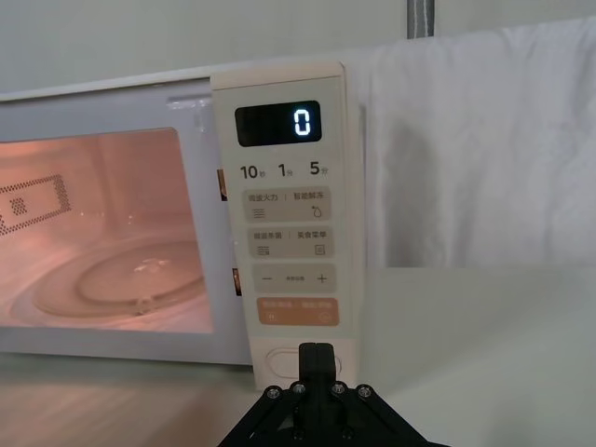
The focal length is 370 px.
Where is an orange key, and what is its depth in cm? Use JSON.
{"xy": [299, 310], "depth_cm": 26.0}
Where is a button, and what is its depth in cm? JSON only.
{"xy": [285, 361], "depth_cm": 27.7}
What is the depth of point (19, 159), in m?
0.455
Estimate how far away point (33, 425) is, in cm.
29.4
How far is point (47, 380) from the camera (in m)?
0.342
